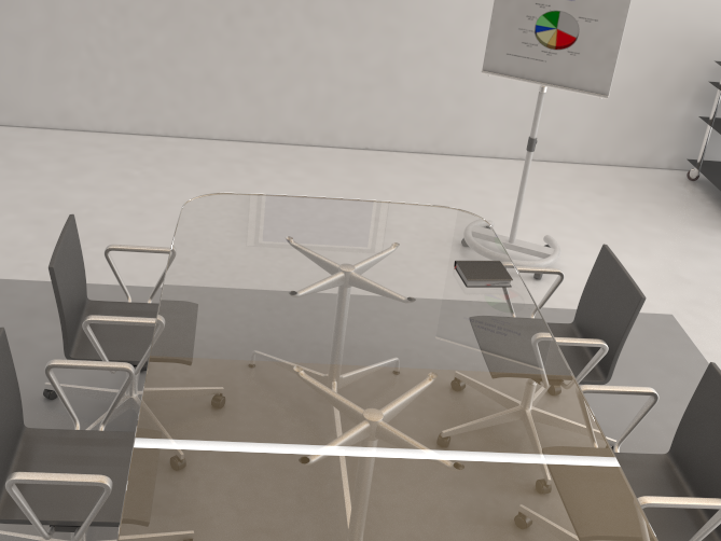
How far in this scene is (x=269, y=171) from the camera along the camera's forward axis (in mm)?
6215

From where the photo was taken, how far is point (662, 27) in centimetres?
655

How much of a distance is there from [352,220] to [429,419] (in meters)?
1.34

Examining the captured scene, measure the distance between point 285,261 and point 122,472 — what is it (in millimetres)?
1051

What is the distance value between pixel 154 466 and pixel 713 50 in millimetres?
5480

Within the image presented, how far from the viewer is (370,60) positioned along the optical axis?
645 cm

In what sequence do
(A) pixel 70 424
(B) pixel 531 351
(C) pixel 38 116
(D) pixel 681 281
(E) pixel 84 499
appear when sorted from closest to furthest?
(E) pixel 84 499 → (B) pixel 531 351 → (A) pixel 70 424 → (D) pixel 681 281 → (C) pixel 38 116

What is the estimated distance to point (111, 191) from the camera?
5.68m

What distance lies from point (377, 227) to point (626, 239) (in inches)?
97.1

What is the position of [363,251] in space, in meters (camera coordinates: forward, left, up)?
(3.77, -0.01, 0.08)

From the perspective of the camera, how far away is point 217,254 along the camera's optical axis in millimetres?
3609

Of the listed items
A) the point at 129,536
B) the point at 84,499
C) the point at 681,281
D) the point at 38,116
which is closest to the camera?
the point at 129,536

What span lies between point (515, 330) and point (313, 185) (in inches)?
116

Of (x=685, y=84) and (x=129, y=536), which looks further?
(x=685, y=84)

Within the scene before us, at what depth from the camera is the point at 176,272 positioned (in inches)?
136

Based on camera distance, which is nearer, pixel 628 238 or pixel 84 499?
pixel 84 499

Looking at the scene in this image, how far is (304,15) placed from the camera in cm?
625

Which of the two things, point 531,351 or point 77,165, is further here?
point 77,165

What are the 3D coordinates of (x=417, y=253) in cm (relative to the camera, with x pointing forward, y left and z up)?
(381, -22, 7)

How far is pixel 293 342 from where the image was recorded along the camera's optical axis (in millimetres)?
3144

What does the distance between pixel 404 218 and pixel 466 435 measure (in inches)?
57.2

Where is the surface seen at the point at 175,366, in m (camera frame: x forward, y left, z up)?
(2.94, 0.57, -0.30)

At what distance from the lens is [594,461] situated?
2.79 metres
